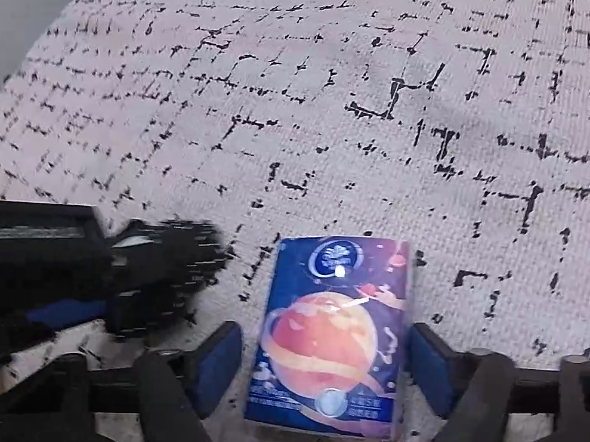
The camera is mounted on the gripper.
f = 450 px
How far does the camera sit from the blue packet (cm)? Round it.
13 centimetres
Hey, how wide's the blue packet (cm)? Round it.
4 centimetres
